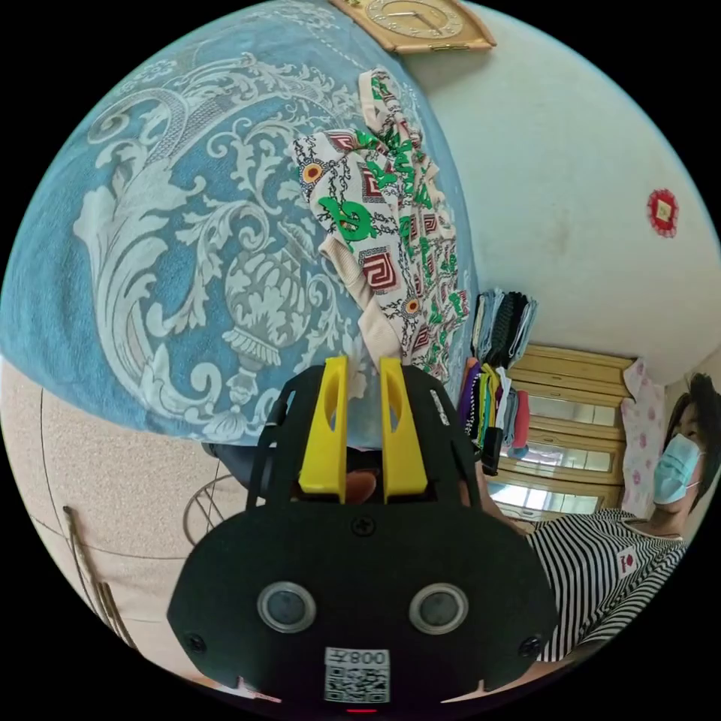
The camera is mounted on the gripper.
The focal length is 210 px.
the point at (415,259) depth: 28.0 centimetres.
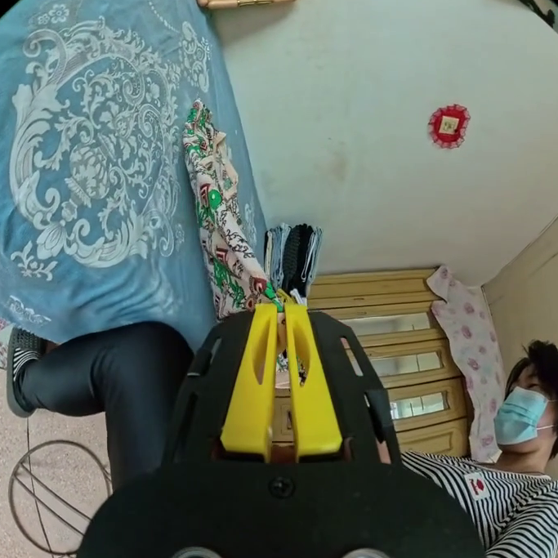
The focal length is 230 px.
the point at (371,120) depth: 84.7 centimetres.
